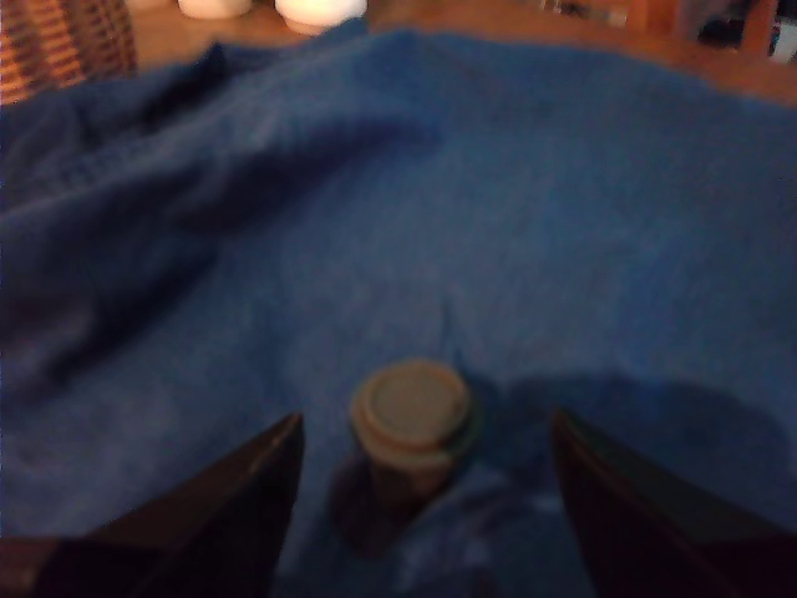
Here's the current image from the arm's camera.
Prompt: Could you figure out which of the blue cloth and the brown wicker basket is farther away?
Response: brown wicker basket

